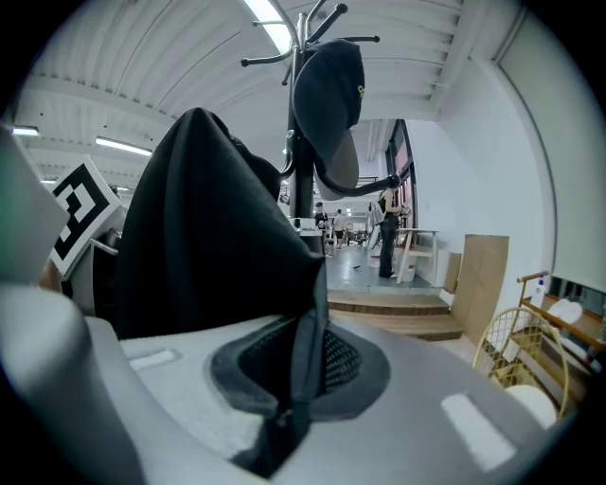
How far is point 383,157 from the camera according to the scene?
4674 mm

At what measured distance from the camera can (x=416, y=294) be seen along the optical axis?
1521 mm

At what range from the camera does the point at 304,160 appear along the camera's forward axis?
15.9 cm

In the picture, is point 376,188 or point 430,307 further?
point 430,307

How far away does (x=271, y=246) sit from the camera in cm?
10.9

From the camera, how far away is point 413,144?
7.271 ft

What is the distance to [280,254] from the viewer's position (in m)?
0.109

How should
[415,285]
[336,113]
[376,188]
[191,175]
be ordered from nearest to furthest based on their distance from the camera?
[191,175] → [336,113] → [376,188] → [415,285]

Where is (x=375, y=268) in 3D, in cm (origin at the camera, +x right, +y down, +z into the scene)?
(136.1, 51.2, 253.6)

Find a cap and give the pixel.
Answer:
[330,96]

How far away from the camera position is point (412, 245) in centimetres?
180.2

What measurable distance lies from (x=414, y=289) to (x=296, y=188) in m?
2.106

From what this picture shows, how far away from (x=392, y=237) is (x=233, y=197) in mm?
2384

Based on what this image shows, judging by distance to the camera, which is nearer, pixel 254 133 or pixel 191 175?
pixel 191 175

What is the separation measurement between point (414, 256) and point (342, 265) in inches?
55.15

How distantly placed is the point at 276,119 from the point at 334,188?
2.616 meters

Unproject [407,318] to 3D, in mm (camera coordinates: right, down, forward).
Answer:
(1101, 819, 1216)

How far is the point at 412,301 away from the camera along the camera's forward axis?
1.388 m
